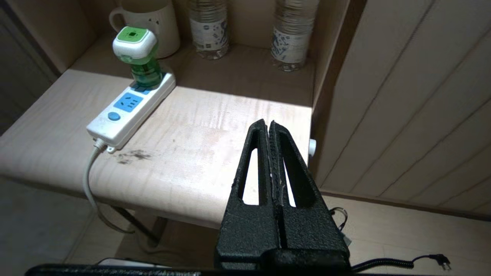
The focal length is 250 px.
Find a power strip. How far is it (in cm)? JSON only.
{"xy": [113, 127], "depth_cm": 36.2}
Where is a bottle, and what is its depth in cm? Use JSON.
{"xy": [208, 45], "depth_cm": 46.7}
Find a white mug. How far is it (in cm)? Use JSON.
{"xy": [149, 14], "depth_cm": 39.7}
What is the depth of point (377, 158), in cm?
75.5
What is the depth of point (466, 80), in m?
0.49
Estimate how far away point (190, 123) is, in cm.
40.7
